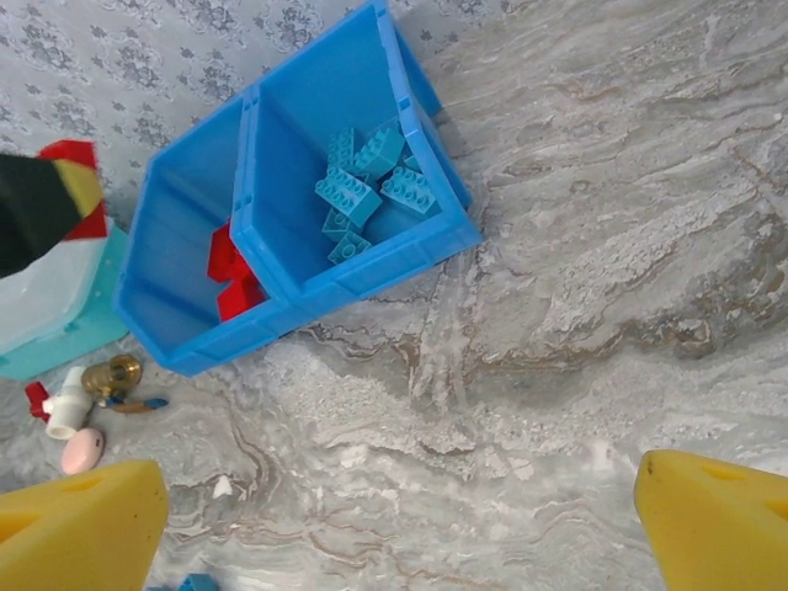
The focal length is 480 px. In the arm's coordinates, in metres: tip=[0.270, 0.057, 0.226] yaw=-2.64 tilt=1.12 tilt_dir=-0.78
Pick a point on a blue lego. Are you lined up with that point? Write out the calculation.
Blue lego: pixel (353, 243)
Going straight down, the gripper lands at: (612, 563)
Error right in the image ≈ -0.146 m
Error up in the image ≈ 0.257 m
Image right, in the arm's axes = (cos(yaw), sin(yaw)) = (cos(-2.64), sin(-2.64)) = (-0.877, -0.481)
Image up, in the arm's axes = (-sin(yaw), cos(yaw)) = (0.481, -0.877)
Move = error right × image right + error up × image up = -0.146 × (-0.877, -0.481) + 0.257 × (0.481, -0.877) = (0.252, -0.155) m
New position = tip + move = (0.270, 0.057) + (0.252, -0.155) = (0.522, -0.098) m
Length of the move = √(0.252² + (-0.155)²) = 0.296 m
Lined up (within 0.02 m)? 0.296 ≥ 0.02, so no
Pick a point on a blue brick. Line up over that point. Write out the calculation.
Blue brick: pixel (346, 193)
Going straight down, the gripper lands at: (612, 563)
Error right in the image ≈ -0.137 m
Error up in the image ≈ 0.289 m
Image right, in the arm's axes = (cos(yaw), sin(yaw)) = (cos(-2.64), sin(-2.64)) = (-0.877, -0.481)
Image up, in the arm's axes = (-sin(yaw), cos(yaw)) = (0.481, -0.877)
Move = error right × image right + error up × image up = -0.137 × (-0.877, -0.481) + 0.289 × (0.481, -0.877) = (0.259, -0.188) m
New position = tip + move = (0.270, 0.057) + (0.259, -0.188) = (0.529, -0.131) m
Length of the move = √(0.259² + (-0.188)²) = 0.320 m
Lined up to begin with (within 0.02 m)? 0.320 ≥ 0.02, so no
